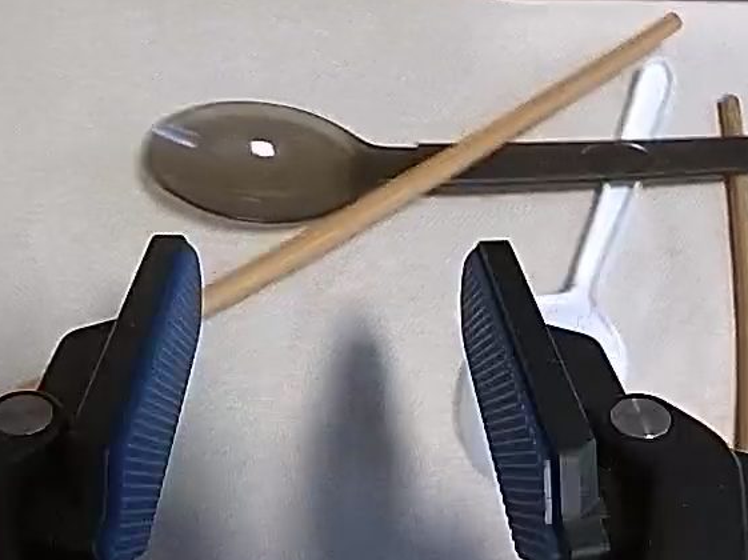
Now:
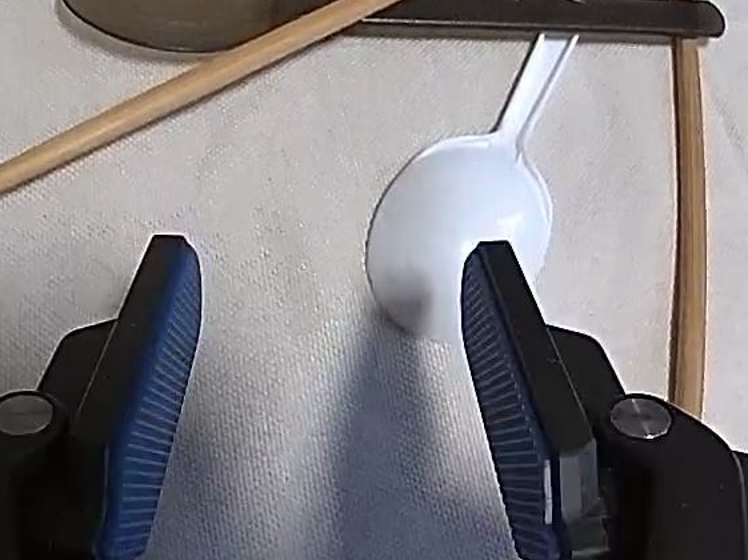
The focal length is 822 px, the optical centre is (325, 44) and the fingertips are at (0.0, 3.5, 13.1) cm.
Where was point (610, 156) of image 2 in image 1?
[673, 297]
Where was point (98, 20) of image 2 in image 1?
[184, 192]
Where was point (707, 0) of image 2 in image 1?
out of view
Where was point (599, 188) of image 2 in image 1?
[664, 328]
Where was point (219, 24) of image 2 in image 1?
[301, 192]
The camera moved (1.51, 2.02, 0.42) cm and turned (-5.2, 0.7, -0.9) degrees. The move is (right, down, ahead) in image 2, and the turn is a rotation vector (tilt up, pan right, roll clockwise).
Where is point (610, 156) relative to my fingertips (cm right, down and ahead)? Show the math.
Match in image 1: (673, 297)
Lens distortion: too large to triangulate
Estimated depth ≈ 18.1 cm
Right of the camera ≈ 6.6 cm
Down from the camera ≈ 2.6 cm
From the fingertips = (right, down, depth) − fingertips = (6.6, 2.6, 18.1) − (0.0, 3.5, 13.1) = (6.6, -0.9, 5.0) cm
Is that point where the fingertips would close? no
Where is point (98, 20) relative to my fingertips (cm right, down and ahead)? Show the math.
Match in image 1: (184, 192)
Lens distortion: small
Without the rotation = (184, 192) rotated by (5.2, -0.7, 0.9) degrees = (174, 114)
Disparity in y = 114 − 20 = 94 px
Pixels from centre = 114 − 44 = 70 px
Depth = (focal length × move down − pixels from centre × move ahead) ÷ disparity = (822 × 2.02 − 70 × 0.42) ÷ 94 = (1660.44 − 29.4) ÷ 94 = 1631.04 ÷ 94 = 17.4 cm
Right of the camera = (x − centre x) × depth ÷ focal length = (98 − 325) × 17.4 ÷ 822 = -4.8 cm
Down from the camera = (y − centre y) × depth ÷ focal length = (20 − 44) × 17.4 ÷ 822 = -0.5 cm
From the fingertips = (right, down, depth) − fingertips = (-4.8, -0.5, 17.4) − (0.0, 3.5, 13.1) = (-4.8, -4.0, 4.3) cm
Is that point where the fingertips would close? no
